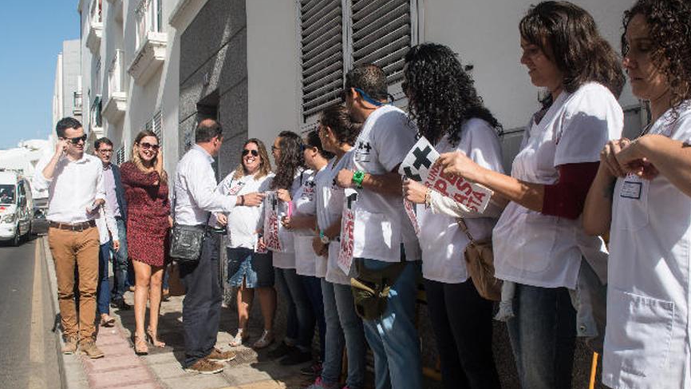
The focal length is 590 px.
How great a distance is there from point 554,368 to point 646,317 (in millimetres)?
576

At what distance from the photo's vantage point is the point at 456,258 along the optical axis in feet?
7.87

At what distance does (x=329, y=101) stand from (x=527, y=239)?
11.9 ft

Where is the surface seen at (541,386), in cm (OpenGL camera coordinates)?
(64, -62, -193)

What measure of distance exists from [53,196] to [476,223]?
3967mm

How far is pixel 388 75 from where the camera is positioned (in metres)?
4.39

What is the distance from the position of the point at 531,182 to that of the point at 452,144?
22.8 inches

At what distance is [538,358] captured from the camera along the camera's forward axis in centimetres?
193

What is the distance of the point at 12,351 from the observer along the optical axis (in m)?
5.80

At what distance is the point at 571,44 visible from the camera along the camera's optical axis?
191 cm

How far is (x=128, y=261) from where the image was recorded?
6.84 m

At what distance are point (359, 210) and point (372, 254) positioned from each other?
0.77 feet

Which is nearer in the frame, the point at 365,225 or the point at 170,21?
the point at 365,225

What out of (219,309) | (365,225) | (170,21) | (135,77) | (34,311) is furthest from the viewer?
(135,77)

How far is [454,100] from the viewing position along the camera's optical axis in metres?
2.45

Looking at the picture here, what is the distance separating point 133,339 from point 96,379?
1222 mm

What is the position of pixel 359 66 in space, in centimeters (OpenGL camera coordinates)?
(7, 67, -311)

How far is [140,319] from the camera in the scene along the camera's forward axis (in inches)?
201

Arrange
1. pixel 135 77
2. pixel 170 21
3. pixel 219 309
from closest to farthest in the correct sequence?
pixel 219 309 → pixel 170 21 → pixel 135 77

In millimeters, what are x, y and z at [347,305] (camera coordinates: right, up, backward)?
(11, -643, -3434)

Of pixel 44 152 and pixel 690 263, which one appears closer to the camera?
pixel 690 263

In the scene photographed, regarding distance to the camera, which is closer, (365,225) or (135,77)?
(365,225)

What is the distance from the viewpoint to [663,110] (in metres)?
1.56
